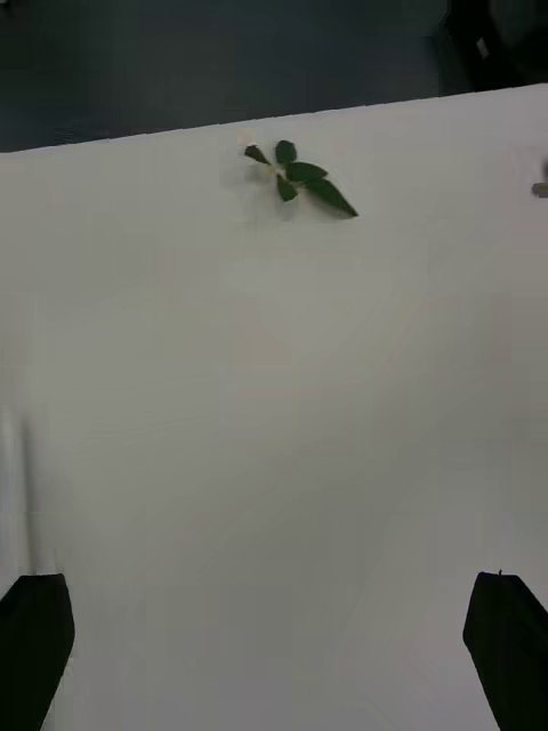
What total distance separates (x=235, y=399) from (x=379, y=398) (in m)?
0.17

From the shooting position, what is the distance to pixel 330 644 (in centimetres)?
41.0

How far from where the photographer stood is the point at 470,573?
483 mm

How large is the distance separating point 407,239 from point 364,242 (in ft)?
0.22

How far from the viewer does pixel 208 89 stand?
1.52m

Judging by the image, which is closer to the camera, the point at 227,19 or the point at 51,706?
the point at 51,706

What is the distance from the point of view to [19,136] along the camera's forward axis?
4.114 feet

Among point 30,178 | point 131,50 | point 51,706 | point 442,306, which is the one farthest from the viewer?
point 131,50

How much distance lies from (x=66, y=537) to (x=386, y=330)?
0.39m

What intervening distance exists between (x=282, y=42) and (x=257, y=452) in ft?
6.00

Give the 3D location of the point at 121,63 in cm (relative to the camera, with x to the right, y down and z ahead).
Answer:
(-48.2, -97.5, 142.5)

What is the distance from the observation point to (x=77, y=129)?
1.32m

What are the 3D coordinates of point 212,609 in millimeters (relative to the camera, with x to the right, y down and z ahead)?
(-50, 209, 381)

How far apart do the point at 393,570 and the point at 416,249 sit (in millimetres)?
384

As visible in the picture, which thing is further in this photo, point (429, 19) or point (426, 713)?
point (429, 19)

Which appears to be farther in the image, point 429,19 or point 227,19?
point 429,19

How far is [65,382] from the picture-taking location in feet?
1.26

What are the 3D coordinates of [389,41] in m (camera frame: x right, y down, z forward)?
(0.514, -1.410, 1.923)

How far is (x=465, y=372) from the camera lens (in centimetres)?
55.3

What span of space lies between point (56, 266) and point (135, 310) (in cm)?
7.9

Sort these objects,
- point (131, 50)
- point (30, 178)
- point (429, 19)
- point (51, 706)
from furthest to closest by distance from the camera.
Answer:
point (429, 19) → point (131, 50) → point (30, 178) → point (51, 706)

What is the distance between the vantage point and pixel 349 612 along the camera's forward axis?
42.4 cm

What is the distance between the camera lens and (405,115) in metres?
0.64
